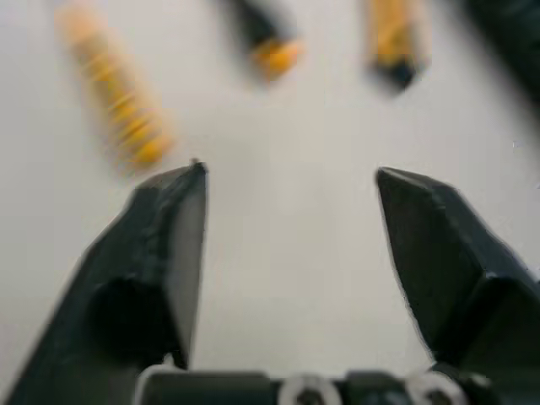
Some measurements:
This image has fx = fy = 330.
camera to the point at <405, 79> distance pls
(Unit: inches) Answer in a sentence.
Measured from the camera, the point at <405, 79> is 9.2 in away.
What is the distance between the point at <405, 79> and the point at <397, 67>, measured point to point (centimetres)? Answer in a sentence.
The Euclidean distance from the point at <405, 79> to the point at <397, 67> measures 1.1 cm.
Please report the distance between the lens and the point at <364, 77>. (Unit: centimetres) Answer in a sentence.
The depth of the point at <364, 77> is 23.1 cm.
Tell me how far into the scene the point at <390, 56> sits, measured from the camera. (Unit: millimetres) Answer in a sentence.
Looking through the camera, the point at <390, 56> is about 238 mm away.
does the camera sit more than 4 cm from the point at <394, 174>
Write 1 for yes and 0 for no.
1
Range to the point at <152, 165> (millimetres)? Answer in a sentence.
From where the picture was taken, the point at <152, 165> is about 166 mm away.
